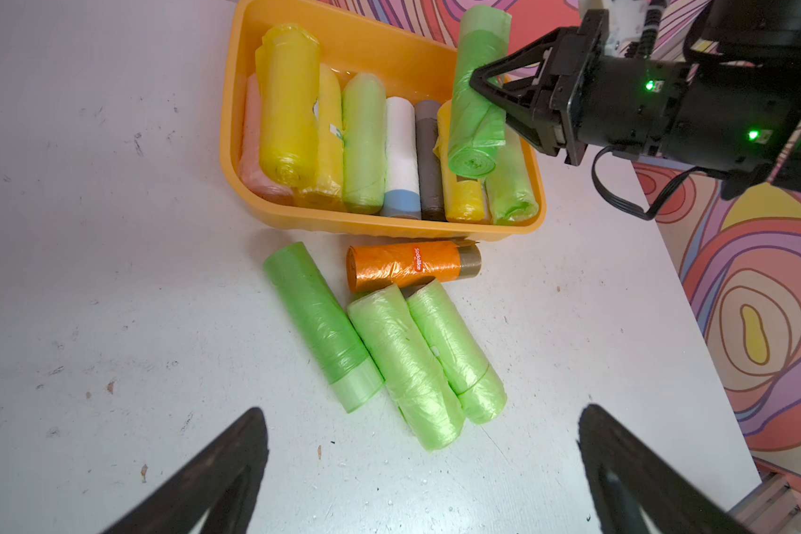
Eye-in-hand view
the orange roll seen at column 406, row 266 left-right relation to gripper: left
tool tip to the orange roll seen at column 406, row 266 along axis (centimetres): 21.6
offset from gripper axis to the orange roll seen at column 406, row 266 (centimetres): left 1.3, down 7.3
